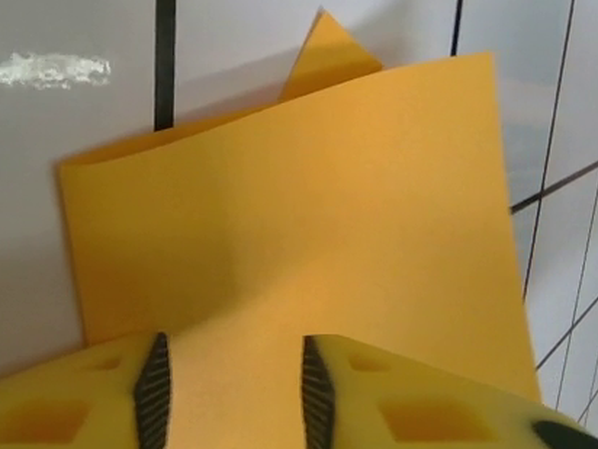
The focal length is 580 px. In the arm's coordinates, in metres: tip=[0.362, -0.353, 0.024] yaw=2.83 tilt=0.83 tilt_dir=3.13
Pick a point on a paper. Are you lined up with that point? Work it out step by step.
Paper: at (341, 209)
Where the gripper would land if lowered straight down: (197, 339)
Offset right in the picture ≈ 0.038 m
Offset up in the picture ≈ 0.015 m
Picture right, in the arm's axes = (cos(yaw), sin(yaw)) = (cos(2.83), sin(2.83)) = (-0.952, 0.307)
Picture up, in the arm's axes = (-sin(yaw), cos(yaw)) = (-0.307, -0.952)
Move = offset right × picture right + offset up × picture up = 0.038 × (-0.952, 0.307) + 0.015 × (-0.307, -0.952) = (-0.041, -0.003) m
Target = tip + move = (0.362, -0.353) + (-0.041, -0.003) = (0.321, -0.356) m
Length of the move = √((-0.041)² + (-0.003)²) = 0.041 m
Lined up (within 0.02 m)? 0.041 ≥ 0.02, so no
